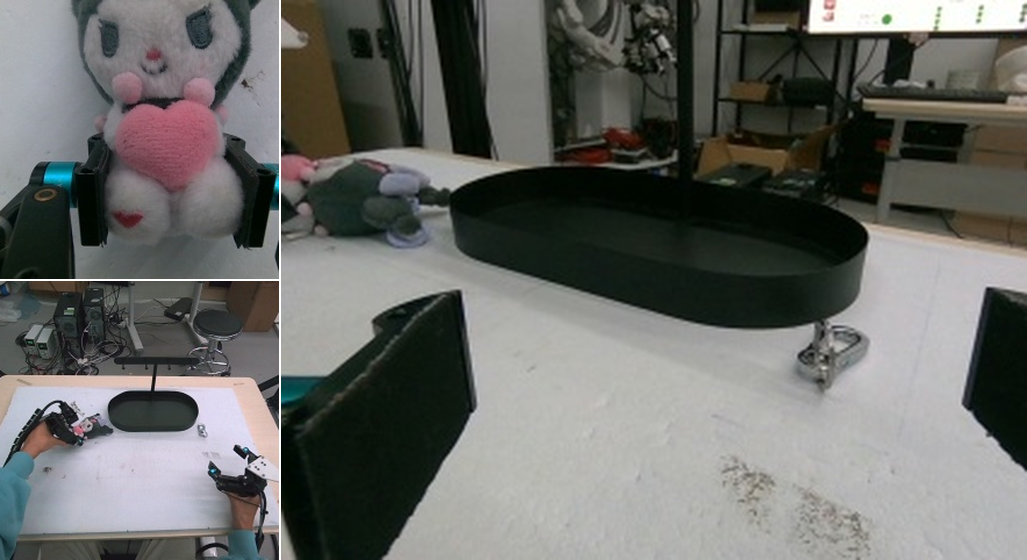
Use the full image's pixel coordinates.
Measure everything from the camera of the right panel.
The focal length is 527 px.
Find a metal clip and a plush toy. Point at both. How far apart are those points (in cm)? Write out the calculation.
Metal clip: pixel (832, 354), depth ≈ 22.8 cm
Plush toy: pixel (349, 201), depth ≈ 36.3 cm
Difference in the image plane ≈ 30.5 cm
Depth difference = 36.3 - 22.8 = 13.5 cm
Straight-line distance = √(difference in the image plane² + depth difference²) = √(30.5² + 13.5²) = 33.4 cm
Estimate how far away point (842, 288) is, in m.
0.28
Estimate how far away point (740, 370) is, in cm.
23.0
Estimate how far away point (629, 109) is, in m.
3.22
